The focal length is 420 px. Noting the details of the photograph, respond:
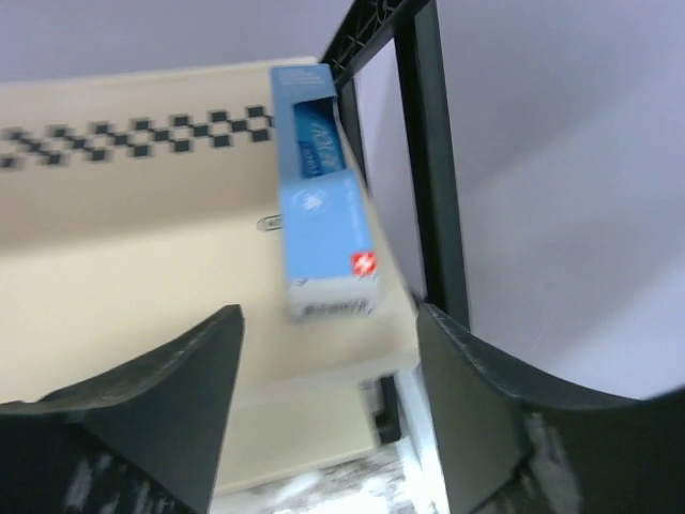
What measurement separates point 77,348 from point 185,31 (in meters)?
0.309

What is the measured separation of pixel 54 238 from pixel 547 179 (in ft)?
0.854

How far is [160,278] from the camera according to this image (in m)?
0.201

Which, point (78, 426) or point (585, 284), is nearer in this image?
point (78, 426)

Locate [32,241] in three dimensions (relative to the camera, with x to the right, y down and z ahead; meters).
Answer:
(-0.158, -0.009, 0.210)

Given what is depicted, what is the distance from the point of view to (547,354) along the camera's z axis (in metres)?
0.250

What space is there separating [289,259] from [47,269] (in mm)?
126

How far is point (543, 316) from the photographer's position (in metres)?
0.249

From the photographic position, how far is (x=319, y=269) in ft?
0.542

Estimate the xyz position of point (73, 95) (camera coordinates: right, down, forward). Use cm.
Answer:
(-18.2, -10.9, 27.8)

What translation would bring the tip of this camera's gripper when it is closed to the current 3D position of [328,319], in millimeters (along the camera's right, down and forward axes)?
(-2, 7, 37)

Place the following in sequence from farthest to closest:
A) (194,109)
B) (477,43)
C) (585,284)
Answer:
1. (194,109)
2. (477,43)
3. (585,284)

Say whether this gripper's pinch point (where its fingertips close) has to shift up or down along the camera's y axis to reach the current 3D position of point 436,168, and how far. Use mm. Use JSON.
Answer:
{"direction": "up", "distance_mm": 59}

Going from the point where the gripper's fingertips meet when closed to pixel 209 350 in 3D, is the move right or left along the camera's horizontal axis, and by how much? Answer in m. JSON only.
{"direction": "left", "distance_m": 0.030}

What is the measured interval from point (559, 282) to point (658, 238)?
66 millimetres

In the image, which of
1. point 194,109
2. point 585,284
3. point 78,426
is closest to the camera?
point 78,426

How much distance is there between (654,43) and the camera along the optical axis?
158mm

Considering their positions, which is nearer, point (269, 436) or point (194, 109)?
point (194, 109)

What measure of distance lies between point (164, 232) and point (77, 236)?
43mm

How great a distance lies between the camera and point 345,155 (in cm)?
22.5

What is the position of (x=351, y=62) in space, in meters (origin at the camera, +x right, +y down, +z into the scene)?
(0.003, -0.106, 0.227)

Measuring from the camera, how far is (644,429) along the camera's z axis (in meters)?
0.040

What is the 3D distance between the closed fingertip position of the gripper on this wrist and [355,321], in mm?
40

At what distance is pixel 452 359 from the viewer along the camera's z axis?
0.099 meters

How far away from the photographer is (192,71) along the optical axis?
0.987ft

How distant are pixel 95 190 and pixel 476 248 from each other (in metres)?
0.244

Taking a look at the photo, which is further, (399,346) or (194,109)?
(194,109)
